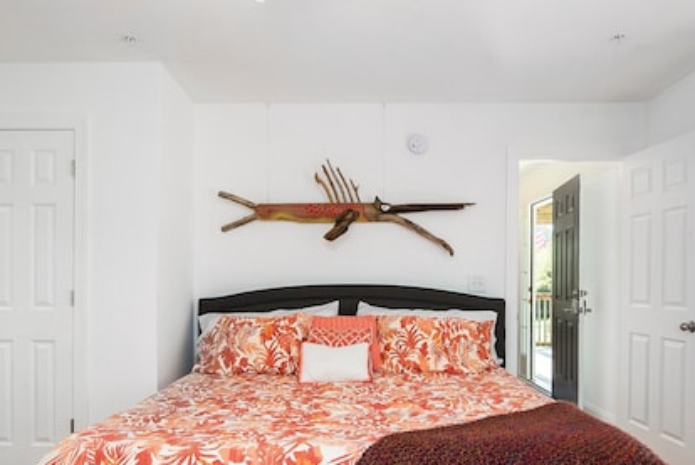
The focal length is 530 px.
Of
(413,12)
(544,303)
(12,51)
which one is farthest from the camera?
(544,303)

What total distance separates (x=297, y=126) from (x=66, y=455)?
2.68 meters

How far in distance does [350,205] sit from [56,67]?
1.95 m

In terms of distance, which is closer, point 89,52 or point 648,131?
point 89,52

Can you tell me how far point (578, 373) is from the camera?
4.32 metres

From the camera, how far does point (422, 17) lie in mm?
2577

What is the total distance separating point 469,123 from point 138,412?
2822mm

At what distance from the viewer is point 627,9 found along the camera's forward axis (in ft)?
8.26

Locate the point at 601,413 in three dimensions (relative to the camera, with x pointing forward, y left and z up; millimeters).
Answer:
(4139, -2025, -1449)

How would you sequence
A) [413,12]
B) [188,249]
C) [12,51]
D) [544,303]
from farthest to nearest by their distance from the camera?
1. [544,303]
2. [188,249]
3. [12,51]
4. [413,12]

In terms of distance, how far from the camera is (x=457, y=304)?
3.54 meters

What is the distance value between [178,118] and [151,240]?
2.91 ft

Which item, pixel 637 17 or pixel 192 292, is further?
pixel 192 292

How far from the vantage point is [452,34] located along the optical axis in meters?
2.74

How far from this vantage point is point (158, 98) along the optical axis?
10.3 ft

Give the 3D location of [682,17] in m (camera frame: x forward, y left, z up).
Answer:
(2.61, -1.58, 1.00)

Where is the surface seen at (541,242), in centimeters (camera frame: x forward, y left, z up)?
(790, -287, -17)

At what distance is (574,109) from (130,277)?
10.3 ft

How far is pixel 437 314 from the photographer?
10.9 feet

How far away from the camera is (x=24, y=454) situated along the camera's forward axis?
2974 mm

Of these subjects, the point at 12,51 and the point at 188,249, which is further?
the point at 188,249

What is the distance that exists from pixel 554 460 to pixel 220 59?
2628 mm

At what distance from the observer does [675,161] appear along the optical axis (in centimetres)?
318
